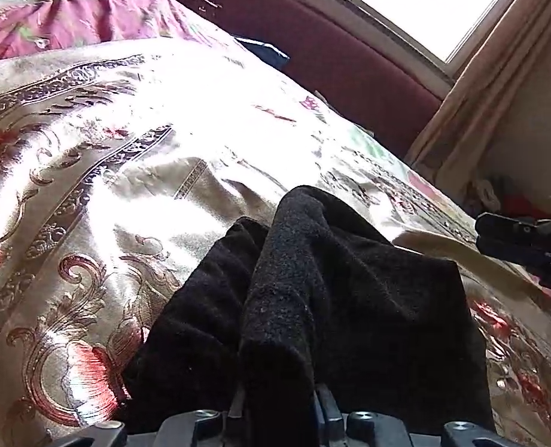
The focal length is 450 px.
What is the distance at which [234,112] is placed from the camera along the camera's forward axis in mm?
584

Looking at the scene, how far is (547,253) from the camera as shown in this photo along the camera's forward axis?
0.863 feet

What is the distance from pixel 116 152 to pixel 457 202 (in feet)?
6.75

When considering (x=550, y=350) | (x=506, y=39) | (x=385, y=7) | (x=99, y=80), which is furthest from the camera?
(x=385, y=7)

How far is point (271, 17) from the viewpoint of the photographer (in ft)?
6.43

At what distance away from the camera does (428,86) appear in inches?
83.55

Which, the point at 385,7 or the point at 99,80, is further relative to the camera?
the point at 385,7

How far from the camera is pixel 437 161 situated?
2112mm

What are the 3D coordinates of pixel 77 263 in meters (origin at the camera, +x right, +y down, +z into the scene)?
(-0.097, 0.017, 0.202)

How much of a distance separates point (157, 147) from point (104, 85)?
0.13 m

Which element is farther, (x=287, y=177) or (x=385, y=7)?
(x=385, y=7)

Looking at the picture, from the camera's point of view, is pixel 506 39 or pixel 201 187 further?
pixel 506 39

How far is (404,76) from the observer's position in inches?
81.46

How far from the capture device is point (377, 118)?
211.8 cm

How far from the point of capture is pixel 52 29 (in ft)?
1.54

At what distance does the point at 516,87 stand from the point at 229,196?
214.2 cm

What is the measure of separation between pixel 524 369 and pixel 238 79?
0.65 meters

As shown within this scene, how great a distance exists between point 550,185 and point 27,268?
7.994 feet

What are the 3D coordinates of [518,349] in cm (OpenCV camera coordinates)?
(34.0, 16.5, 53.3)

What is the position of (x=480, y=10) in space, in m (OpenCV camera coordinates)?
(1.138, -1.249, 2.120)

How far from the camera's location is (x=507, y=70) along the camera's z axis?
193.2 centimetres

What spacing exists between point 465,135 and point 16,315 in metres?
2.19

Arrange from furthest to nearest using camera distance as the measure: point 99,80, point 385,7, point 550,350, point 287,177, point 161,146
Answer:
point 385,7
point 550,350
point 287,177
point 99,80
point 161,146
